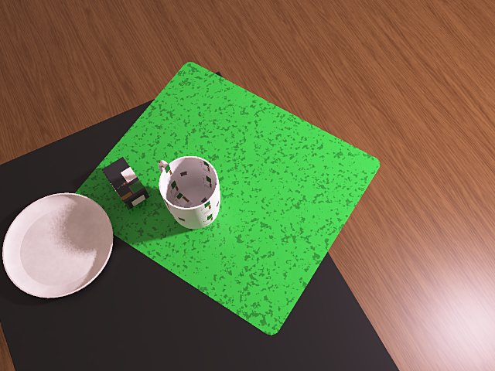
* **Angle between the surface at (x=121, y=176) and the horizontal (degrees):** 0 degrees
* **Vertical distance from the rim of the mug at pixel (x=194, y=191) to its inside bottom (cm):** 9.7 cm
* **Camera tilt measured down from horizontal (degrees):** 65 degrees
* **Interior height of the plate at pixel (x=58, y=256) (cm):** 1.5 cm
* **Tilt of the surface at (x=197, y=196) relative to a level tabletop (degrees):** 0 degrees
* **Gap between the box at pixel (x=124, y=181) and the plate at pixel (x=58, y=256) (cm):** 3.4 cm
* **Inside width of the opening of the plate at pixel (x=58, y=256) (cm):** 18.0 cm
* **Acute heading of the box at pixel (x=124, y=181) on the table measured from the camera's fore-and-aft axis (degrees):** 32 degrees
